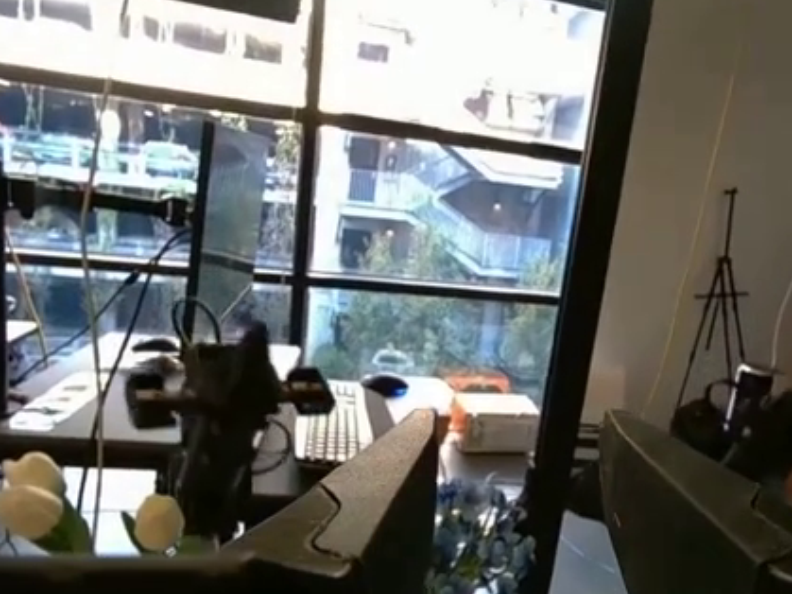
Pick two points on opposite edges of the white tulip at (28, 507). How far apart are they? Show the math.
Actual span ≈ 3.6 cm
Opposite edges: (19, 536), (35, 487)
Span in the image = √((35 − 19)² + (536 − 487)²) = 52 px
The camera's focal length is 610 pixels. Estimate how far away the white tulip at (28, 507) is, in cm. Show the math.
Distance from the camera = focal length × actual span / span in the image = 610 × 3.6 / 52 = 42.2 cm
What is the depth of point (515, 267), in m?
3.62
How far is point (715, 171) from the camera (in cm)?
327.5
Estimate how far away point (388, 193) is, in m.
3.34
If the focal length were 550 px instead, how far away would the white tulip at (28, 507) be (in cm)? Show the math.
Distance from the camera = focal length × actual span / span in the image = 550 × 3.6 / 52 = 38.1 cm
